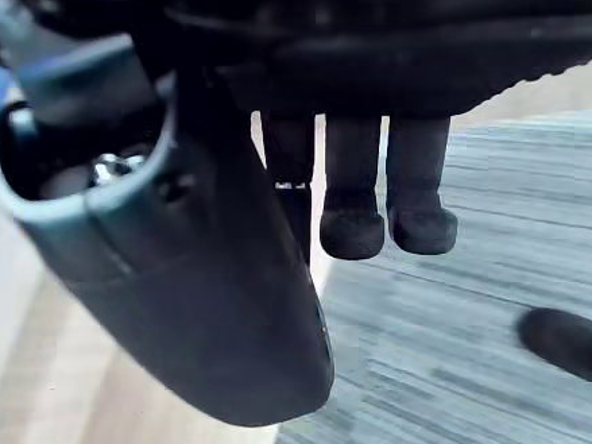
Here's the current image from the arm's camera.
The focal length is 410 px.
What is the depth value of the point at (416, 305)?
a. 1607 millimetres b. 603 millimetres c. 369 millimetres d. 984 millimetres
b.
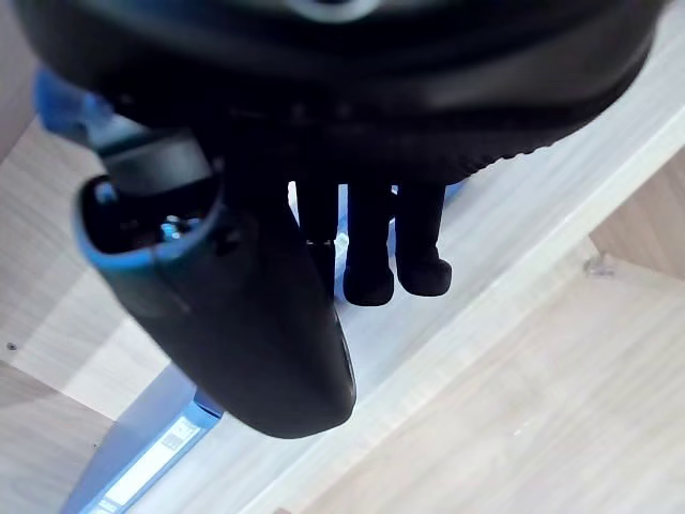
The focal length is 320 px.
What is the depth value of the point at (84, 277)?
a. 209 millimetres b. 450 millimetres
b.
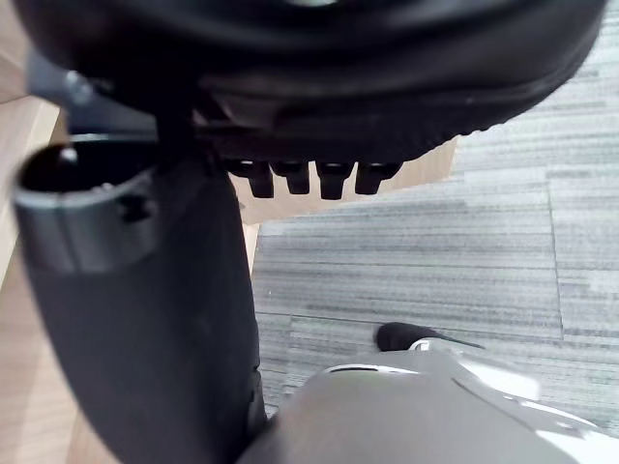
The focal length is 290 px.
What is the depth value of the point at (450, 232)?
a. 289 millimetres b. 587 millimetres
b.
